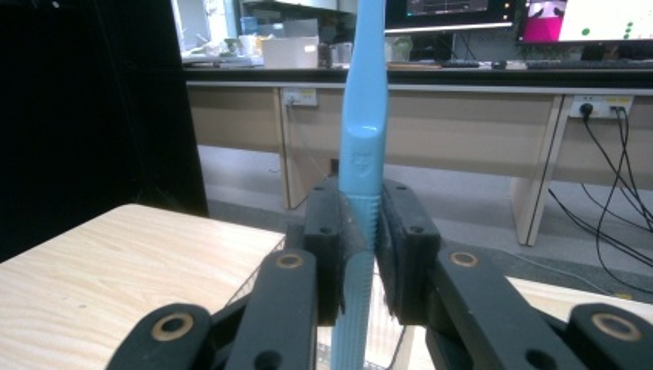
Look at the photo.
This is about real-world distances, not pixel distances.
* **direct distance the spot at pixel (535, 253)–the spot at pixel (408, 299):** 167.7 centimetres
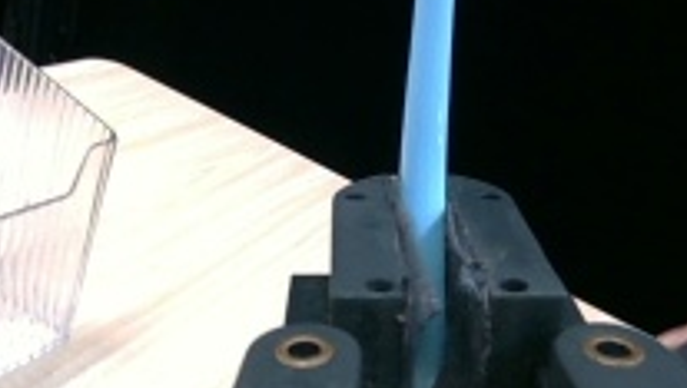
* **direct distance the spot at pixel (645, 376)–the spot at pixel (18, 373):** 29.6 centimetres
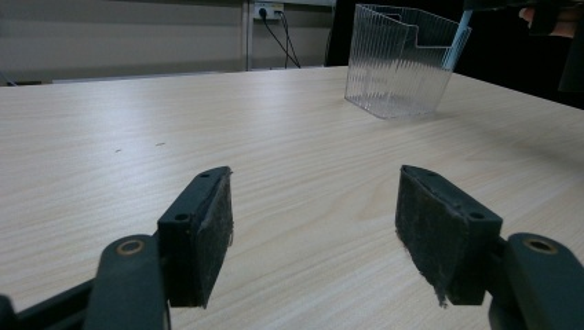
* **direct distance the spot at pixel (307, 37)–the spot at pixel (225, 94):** 151.4 centimetres
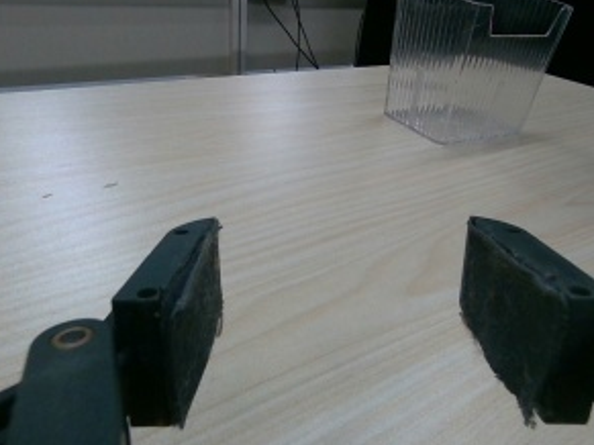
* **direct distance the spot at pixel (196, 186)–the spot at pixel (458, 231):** 15.3 centimetres
